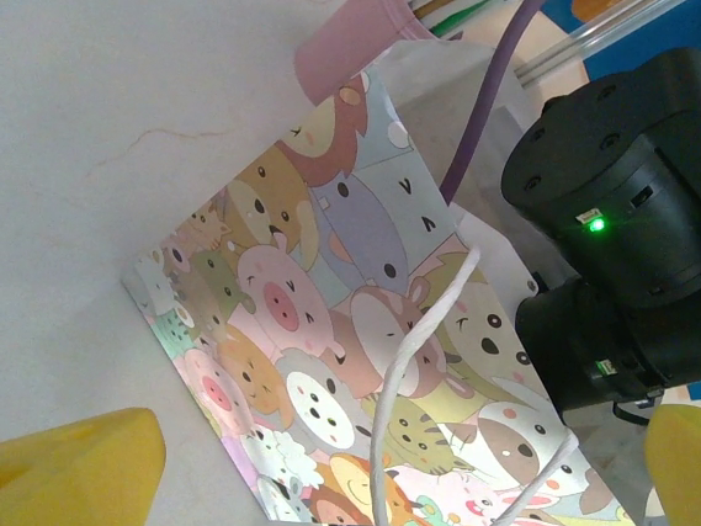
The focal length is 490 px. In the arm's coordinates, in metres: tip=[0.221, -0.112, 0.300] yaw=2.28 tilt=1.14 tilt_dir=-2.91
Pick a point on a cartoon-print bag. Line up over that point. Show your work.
Cartoon-print bag: at (280, 299)
Where the gripper would land: (50, 481)
Error right in the image ≈ 0.040 m
Error up in the image ≈ 0.074 m
Image right, in the arm's axes = (cos(yaw), sin(yaw)) = (cos(2.28), sin(2.28)) = (-0.651, 0.759)
Image up, in the arm's axes = (-sin(yaw), cos(yaw)) = (-0.759, -0.651)
Move = error right × image right + error up × image up = 0.040 × (-0.651, 0.759) + 0.074 × (-0.759, -0.651) = (-0.082, -0.018) m
Target = tip + move = (0.221, -0.112) + (-0.082, -0.018) = (0.139, -0.130) m
Length of the move = √((-0.082)² + (-0.018)²) = 0.084 m
Already lined up (within 0.02 m)? 0.084 ≥ 0.02, so no
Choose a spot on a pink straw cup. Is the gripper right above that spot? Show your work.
Pink straw cup: at (376, 17)
Where the gripper would land: (50, 481)
Error right in the image ≈ 0.124 m
Error up in the image ≈ 0.389 m
Image right, in the arm's axes = (cos(yaw), sin(yaw)) = (cos(2.28), sin(2.28)) = (-0.651, 0.759)
Image up, in the arm's axes = (-sin(yaw), cos(yaw)) = (-0.759, -0.651)
Move = error right × image right + error up × image up = 0.124 × (-0.651, 0.759) + 0.389 × (-0.759, -0.651) = (-0.376, -0.159) m
Target = tip + move = (0.221, -0.112) + (-0.376, -0.159) = (-0.155, -0.271) m
Length of the move = √((-0.376)² + (-0.159)²) = 0.408 m
Lined up (within 0.02 m)? 0.408 ≥ 0.02, so no
